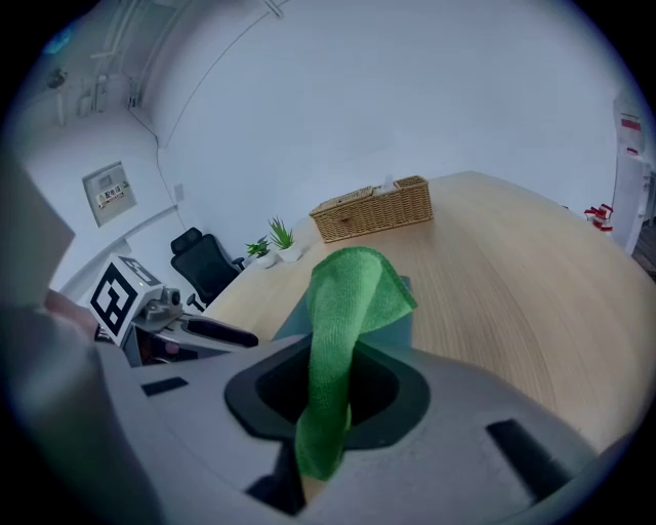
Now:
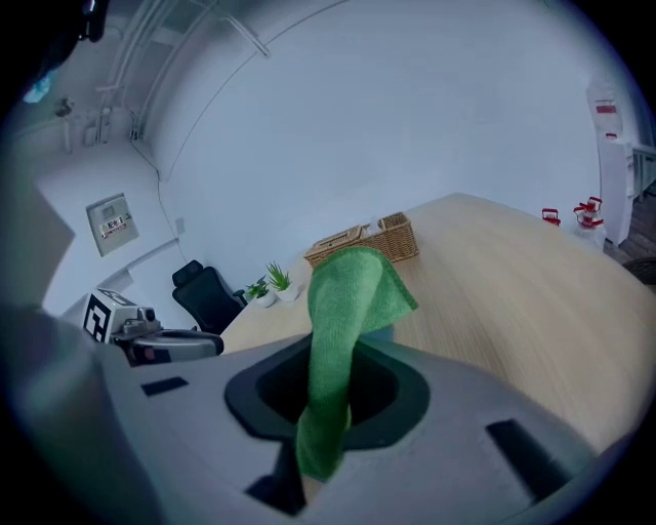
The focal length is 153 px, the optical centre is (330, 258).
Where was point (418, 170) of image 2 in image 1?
[434, 142]
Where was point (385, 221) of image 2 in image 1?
[400, 183]
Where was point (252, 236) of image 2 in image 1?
[253, 201]
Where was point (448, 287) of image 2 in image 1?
[467, 250]
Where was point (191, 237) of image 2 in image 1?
[190, 203]
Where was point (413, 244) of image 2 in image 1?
[429, 207]
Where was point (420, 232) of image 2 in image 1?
[434, 200]
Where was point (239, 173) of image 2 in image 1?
[242, 135]
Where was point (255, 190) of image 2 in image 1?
[259, 152]
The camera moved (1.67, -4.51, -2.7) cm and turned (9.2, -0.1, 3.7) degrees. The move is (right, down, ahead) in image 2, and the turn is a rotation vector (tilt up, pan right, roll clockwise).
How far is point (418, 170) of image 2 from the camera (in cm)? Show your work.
Match in image 1: (434, 142)
Lens distortion: too large to triangulate
Depth ~ 67.6 cm
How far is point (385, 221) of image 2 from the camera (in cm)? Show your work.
Match in image 1: (400, 183)
Lens distortion: too large to triangulate
Depth ~ 44.6 cm
